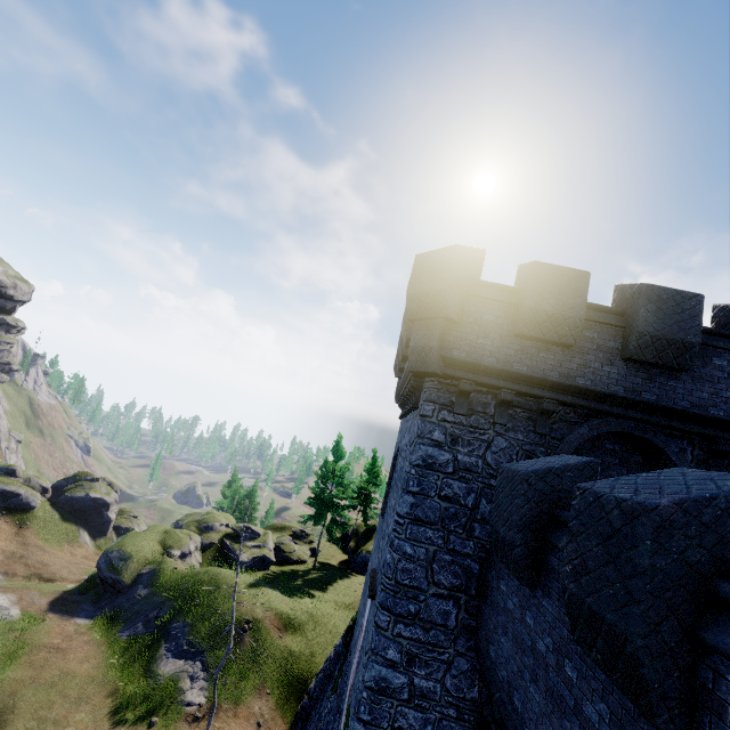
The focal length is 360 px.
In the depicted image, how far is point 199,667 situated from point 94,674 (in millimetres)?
4701

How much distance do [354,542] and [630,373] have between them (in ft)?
123

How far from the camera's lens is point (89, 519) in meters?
37.2

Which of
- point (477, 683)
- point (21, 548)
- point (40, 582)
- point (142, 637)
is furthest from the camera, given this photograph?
point (21, 548)

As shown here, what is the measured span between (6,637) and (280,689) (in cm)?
1393

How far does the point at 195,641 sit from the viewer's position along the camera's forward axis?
1811 centimetres

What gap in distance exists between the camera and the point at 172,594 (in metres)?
21.4

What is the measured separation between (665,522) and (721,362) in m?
7.90

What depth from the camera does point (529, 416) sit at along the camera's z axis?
29.6 ft

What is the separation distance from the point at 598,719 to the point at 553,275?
782 cm

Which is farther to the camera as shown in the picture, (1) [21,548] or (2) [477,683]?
(1) [21,548]

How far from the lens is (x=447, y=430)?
9.05m

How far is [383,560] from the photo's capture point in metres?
9.57

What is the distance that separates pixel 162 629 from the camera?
1927 cm

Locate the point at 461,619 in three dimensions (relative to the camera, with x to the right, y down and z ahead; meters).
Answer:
(2.18, 5.77, 8.27)

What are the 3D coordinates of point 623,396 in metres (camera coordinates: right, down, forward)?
(6.02, 0.73, 8.50)

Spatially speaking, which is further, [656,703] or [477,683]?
[477,683]

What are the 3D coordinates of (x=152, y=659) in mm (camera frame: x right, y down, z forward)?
(-10236, 14187, 17562)

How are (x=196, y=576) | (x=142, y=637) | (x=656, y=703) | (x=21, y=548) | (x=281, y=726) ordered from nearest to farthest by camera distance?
(x=656, y=703), (x=281, y=726), (x=142, y=637), (x=196, y=576), (x=21, y=548)

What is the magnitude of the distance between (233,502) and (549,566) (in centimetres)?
6456

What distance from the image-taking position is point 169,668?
16.9 m

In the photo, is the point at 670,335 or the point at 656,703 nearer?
the point at 656,703

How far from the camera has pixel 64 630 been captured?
64.8 ft
